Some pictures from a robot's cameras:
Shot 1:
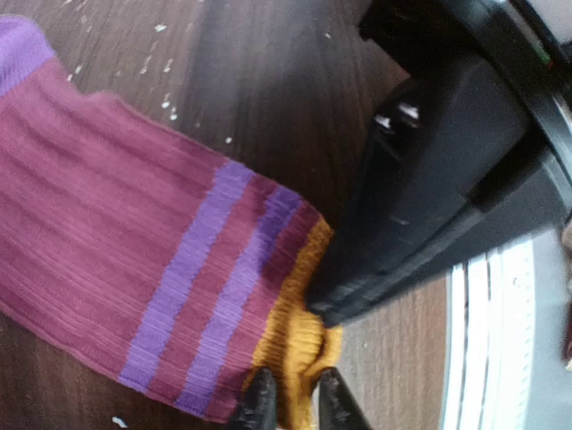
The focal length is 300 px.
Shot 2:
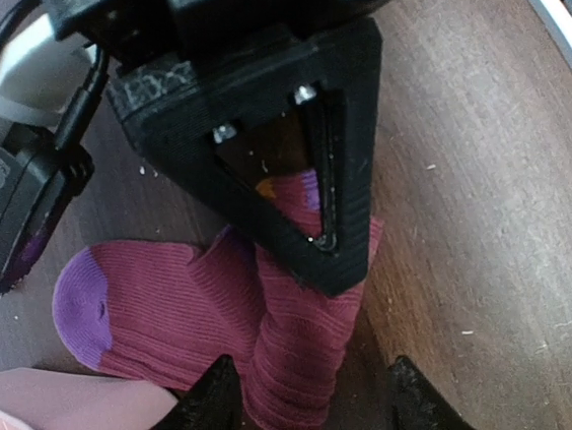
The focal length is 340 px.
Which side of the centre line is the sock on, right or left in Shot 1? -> left
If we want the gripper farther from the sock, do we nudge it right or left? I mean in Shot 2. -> right
